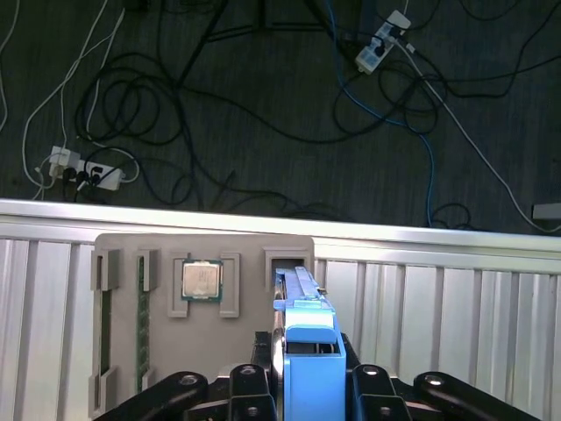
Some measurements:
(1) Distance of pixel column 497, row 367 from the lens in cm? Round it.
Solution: 34 centimetres
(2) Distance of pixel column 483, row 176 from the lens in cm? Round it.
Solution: 119 centimetres
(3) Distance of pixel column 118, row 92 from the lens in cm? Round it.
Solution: 116 centimetres
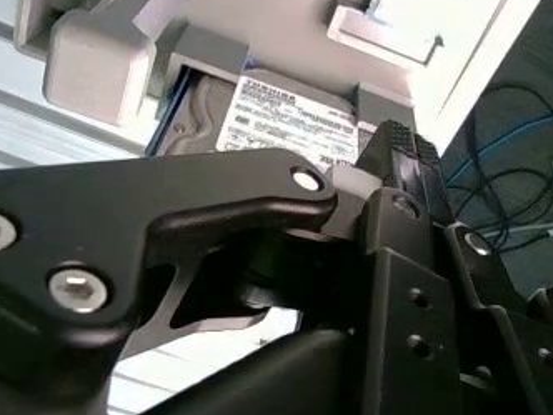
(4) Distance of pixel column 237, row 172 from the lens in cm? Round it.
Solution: 11 centimetres
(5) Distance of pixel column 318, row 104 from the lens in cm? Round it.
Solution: 33 centimetres
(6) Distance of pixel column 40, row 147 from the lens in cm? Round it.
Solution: 40 centimetres
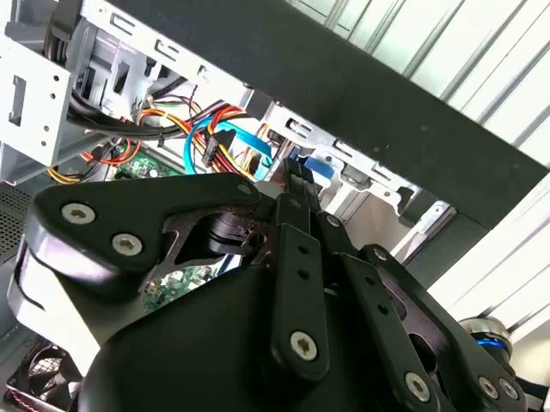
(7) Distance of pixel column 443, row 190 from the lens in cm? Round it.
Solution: 16 centimetres
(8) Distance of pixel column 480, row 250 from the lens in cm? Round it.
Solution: 36 centimetres
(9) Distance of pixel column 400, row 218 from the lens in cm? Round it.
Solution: 17 centimetres
